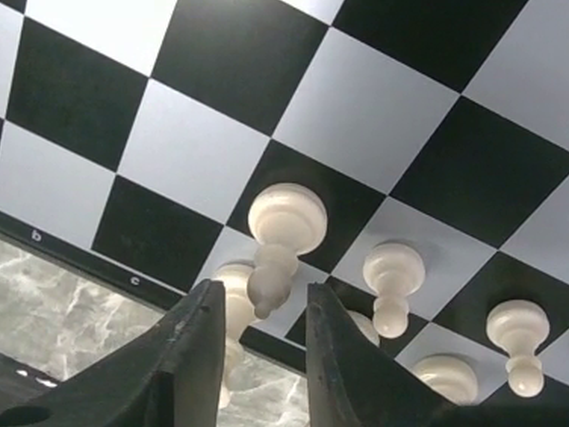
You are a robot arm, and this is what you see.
point 83,180 to point 273,191 straight line (mm) ... 54
point 495,203 distance from viewpoint (mm) ... 156
point 335,215–point 469,312 distance (mm) ... 47
point 335,215 z distance from camera (mm) ... 167
sensor-to-point 537,344 distance (mm) ... 171
point 83,180 distance from lens (mm) ... 177
point 469,312 depth estimate (mm) ... 179
